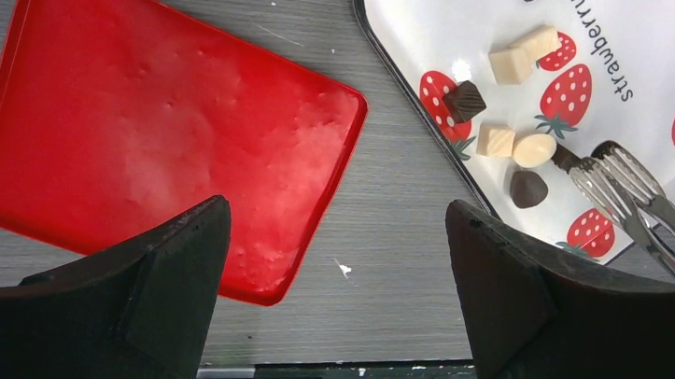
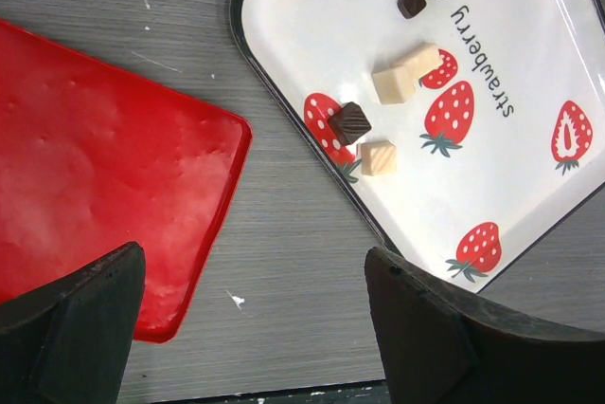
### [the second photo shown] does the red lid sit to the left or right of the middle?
left

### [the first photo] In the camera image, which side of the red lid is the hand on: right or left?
right

